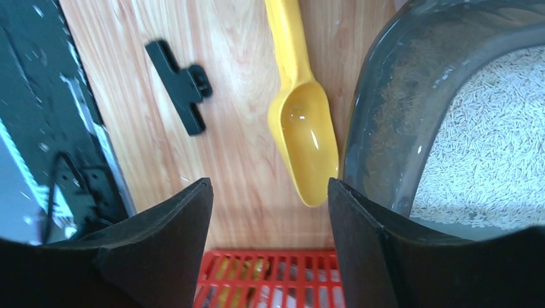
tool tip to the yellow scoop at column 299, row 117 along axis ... 114 mm
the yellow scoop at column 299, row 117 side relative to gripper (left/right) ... right
